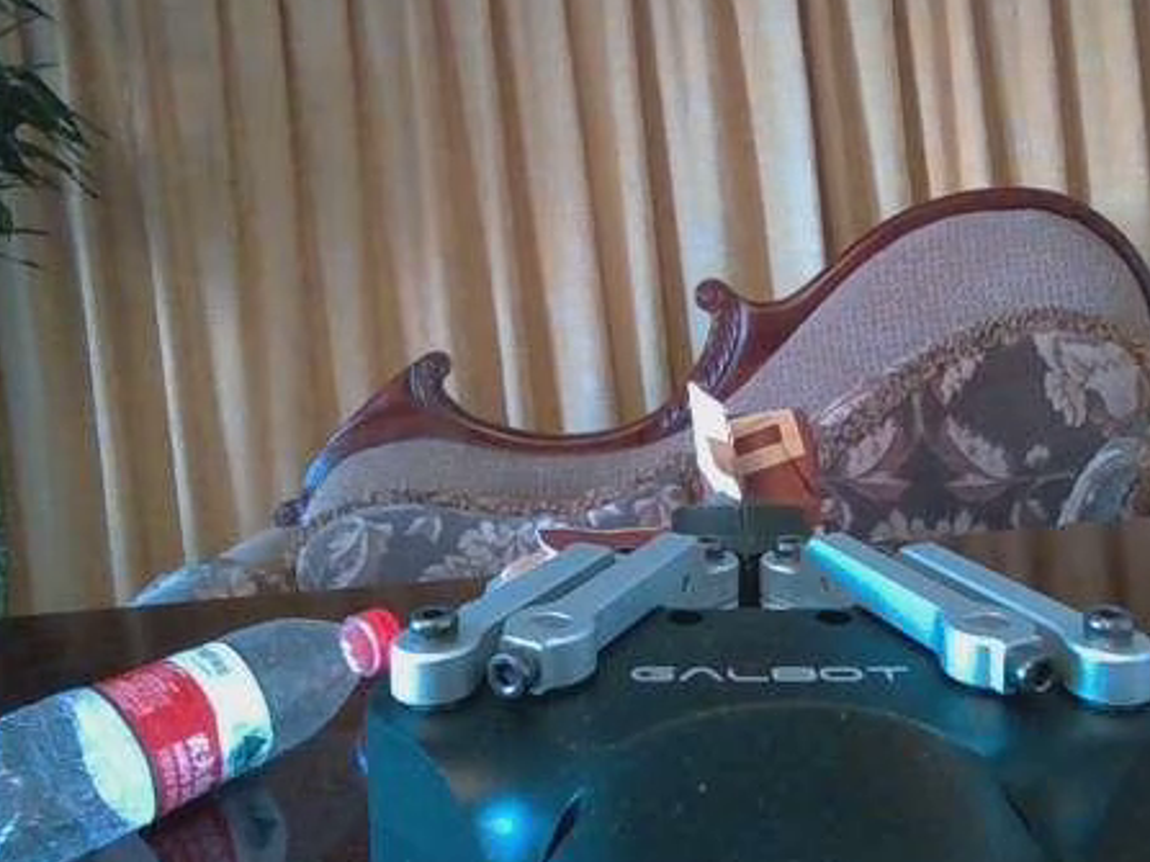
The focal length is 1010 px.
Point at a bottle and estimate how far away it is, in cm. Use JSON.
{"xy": [75, 770], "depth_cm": 40.3}
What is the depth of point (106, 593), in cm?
253.9
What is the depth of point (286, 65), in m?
2.497
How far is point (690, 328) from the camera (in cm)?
242.2
